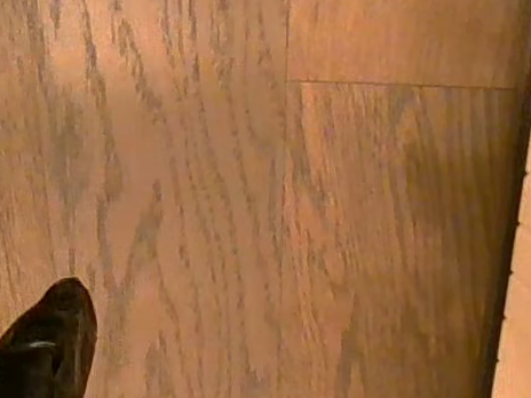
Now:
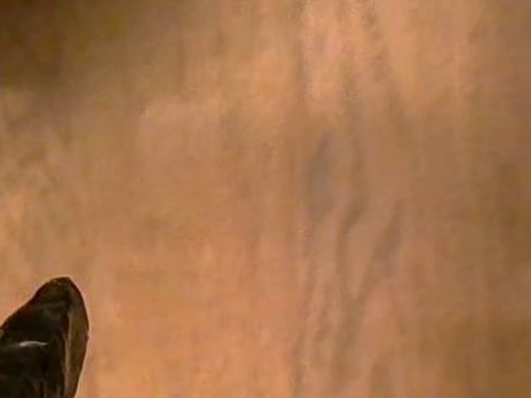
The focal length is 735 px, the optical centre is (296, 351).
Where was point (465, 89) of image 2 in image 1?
[215, 64]
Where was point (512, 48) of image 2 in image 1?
[259, 22]
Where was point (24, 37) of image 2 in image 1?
out of view
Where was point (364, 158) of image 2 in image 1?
[116, 135]
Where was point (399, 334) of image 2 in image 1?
[171, 317]
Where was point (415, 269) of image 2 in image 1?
[181, 250]
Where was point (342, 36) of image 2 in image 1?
[79, 3]
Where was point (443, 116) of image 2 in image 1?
[195, 91]
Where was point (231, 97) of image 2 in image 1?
out of view
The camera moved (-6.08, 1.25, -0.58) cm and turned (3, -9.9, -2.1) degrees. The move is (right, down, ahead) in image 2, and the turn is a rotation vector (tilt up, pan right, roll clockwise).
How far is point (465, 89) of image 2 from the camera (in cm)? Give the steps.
In image 1: (215, 64)
Lens distortion: small
Without the rotation = (215, 64) rotated by (-3, 9.9, 2.1) degrees = (352, 108)
Disparity in x = 352 - 465 = -113 px
Pixels from centre = 352 - 296 = 56 px
Depth = (focal length * move right - pixels from centre * move ahead) / disparity = (735 * (-6.08) - 56 * (-0.58)) / (-113) = (-4468.8 - (-32.48)) / (-113) = -4436.32 / (-113) = 39.3 cm
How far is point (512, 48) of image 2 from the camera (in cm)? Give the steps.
In image 1: (259, 22)
Lens distortion: small
Without the rotation = (259, 22) rotated by (-3, 9.9, 2.1) degrees = (397, 66)
Disparity in x = 397 - 512 = -115 px
Pixels from centre = 397 - 296 = 101 px
Depth = (focal length * move right - pixels from centre * move ahead) / disparity = (735 * (-6.08) - 101 * (-0.58)) / (-115) = (-4468.8 - (-58.58)) / (-115) = -4410.22 / (-115) = 38.3 cm
